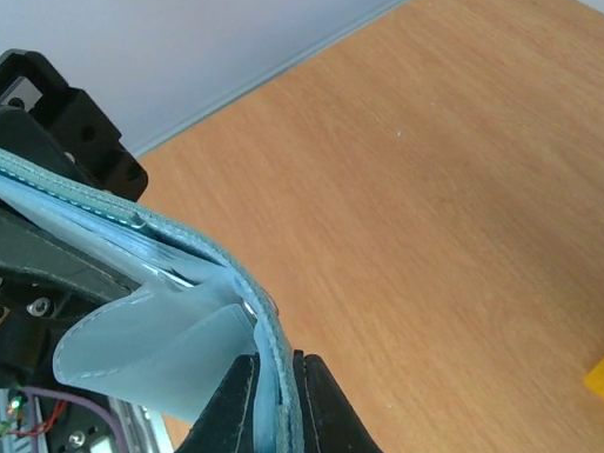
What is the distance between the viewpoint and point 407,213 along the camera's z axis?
516 millimetres

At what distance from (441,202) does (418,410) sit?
217 millimetres

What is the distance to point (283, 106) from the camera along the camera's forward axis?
0.64 m

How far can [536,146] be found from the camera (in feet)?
1.72

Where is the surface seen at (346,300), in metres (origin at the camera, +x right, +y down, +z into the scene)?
(0.045, 0.076, 0.483)

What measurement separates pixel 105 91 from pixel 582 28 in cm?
63.1

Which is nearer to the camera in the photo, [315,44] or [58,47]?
[58,47]

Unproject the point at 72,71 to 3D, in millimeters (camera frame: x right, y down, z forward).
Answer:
(-301, -203, 581)

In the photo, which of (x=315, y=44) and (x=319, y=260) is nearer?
(x=319, y=260)

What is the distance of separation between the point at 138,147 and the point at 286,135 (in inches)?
10.09

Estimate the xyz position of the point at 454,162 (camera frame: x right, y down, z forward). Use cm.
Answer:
(17.3, -7.3, 53.5)

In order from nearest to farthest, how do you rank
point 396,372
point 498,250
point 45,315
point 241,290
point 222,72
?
point 241,290, point 45,315, point 396,372, point 498,250, point 222,72

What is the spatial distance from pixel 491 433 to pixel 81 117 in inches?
15.61

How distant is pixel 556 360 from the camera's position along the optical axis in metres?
0.42

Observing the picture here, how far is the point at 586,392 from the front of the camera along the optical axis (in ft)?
1.31

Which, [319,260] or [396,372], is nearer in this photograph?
[396,372]

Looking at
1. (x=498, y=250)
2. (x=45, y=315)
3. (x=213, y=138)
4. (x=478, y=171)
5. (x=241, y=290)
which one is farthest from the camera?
(x=213, y=138)

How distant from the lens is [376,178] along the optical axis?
548mm

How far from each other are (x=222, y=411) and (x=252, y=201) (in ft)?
1.67

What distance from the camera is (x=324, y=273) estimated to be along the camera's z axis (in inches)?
19.76

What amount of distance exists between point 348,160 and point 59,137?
0.43 metres

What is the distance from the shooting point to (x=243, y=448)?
0.200 ft

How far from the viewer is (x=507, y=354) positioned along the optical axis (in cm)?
42.6
